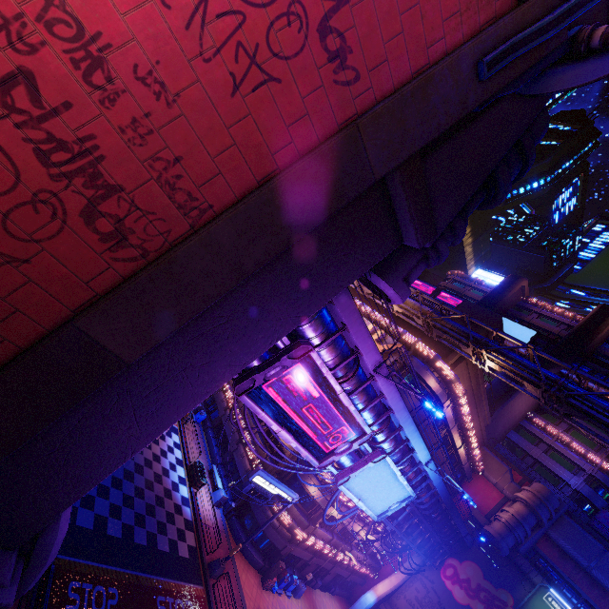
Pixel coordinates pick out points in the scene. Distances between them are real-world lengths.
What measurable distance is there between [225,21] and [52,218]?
3.99 m

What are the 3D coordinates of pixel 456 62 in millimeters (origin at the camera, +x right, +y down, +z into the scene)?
(3152, -5030, 6324)

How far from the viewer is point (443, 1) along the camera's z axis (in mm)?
6020

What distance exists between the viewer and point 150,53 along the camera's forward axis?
4.41 m

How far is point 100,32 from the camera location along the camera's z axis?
13.4 feet

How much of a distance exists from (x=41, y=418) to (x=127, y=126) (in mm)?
5214

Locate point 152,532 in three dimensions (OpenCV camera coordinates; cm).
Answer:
(-913, 1371, 1831)

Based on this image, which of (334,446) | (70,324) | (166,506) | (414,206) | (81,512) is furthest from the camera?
(166,506)

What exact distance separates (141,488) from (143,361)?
18137mm

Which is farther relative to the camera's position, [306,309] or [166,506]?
[166,506]

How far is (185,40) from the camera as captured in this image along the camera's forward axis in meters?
4.52

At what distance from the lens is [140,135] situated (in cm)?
473

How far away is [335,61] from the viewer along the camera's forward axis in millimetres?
5562

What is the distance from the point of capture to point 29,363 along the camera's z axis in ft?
16.5

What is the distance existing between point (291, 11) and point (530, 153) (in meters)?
9.86

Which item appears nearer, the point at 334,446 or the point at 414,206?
the point at 414,206

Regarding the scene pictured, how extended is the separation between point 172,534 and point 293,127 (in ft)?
79.7

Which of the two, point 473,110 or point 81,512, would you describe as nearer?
point 473,110

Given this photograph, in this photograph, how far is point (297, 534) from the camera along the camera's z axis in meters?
24.7

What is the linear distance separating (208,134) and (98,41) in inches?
66.9

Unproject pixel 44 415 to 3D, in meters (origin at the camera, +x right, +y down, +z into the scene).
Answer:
(-4.65, 1.98, 5.45)

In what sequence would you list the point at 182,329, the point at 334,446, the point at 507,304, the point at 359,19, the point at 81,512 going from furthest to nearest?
the point at 507,304 > the point at 81,512 > the point at 334,446 > the point at 182,329 > the point at 359,19

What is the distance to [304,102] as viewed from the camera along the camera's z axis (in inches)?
221
